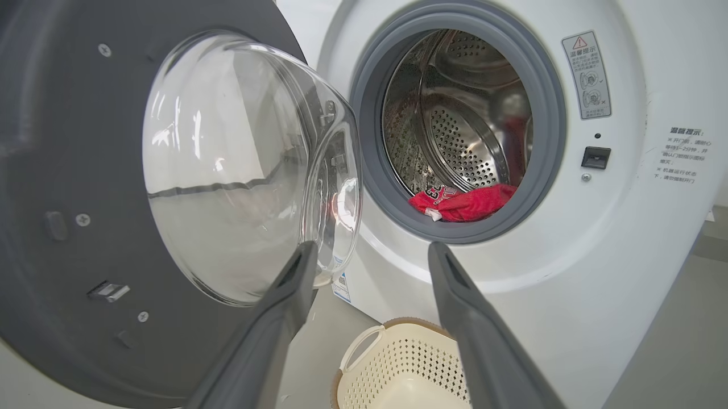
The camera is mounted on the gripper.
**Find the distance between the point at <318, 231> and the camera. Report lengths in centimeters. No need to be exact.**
roughly 35 cm

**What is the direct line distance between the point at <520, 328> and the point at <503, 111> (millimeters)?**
roughly 501 mm

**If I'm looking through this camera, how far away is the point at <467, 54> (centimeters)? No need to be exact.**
roughly 65 cm

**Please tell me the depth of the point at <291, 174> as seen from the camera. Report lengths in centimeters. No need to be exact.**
roughly 31 cm

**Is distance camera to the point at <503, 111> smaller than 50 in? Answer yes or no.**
yes

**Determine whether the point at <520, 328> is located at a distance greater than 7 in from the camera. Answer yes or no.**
yes

